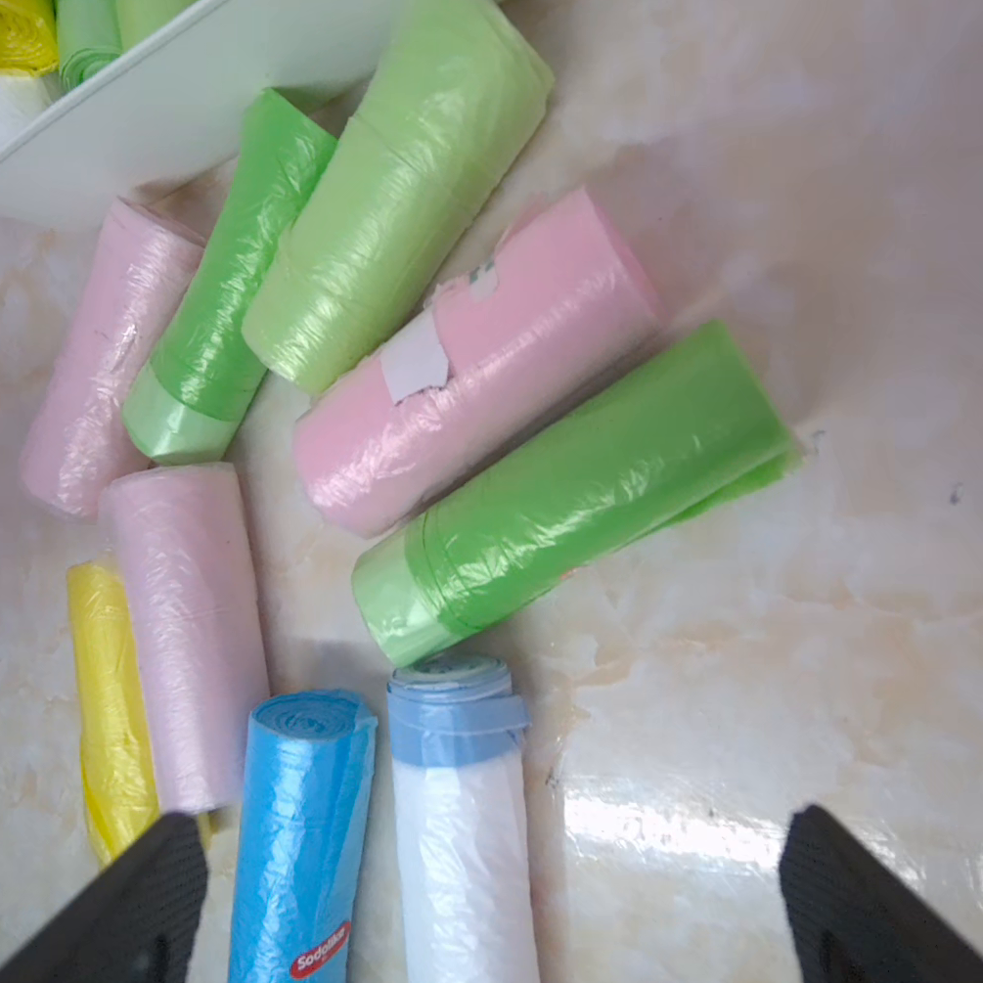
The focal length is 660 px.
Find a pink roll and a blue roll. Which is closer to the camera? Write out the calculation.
Pink roll: at (523, 332), depth ≈ 19.9 cm
Blue roll: at (308, 731), depth ≈ 25.5 cm
Depths: 19.9 < 25.5
Closer to the camera: pink roll
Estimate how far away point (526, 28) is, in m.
0.249
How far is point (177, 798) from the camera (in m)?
0.265
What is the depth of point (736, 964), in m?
0.215
